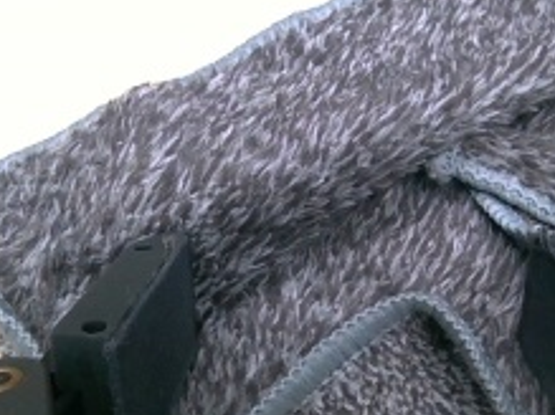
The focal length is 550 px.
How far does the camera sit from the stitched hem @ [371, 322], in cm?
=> 9.3cm.
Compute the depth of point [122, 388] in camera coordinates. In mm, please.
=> 68mm.
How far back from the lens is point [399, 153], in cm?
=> 10.2cm.
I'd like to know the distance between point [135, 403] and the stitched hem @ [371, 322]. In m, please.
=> 0.042m.
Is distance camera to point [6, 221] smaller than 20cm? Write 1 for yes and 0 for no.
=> 1
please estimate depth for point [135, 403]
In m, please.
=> 0.072m.
